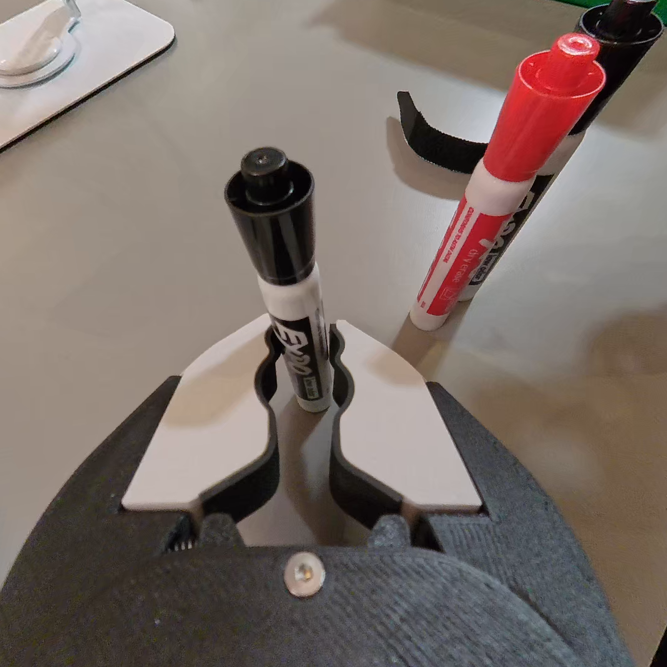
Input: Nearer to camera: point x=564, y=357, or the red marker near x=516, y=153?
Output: the red marker near x=516, y=153
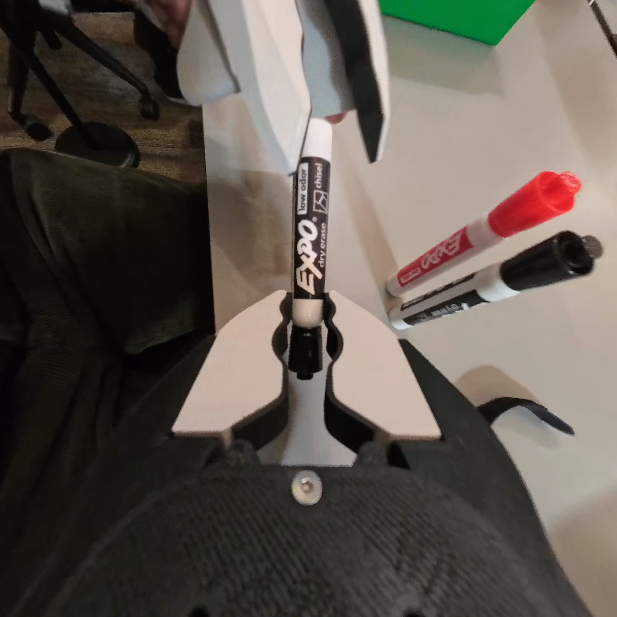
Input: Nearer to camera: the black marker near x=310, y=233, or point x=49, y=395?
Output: the black marker near x=310, y=233
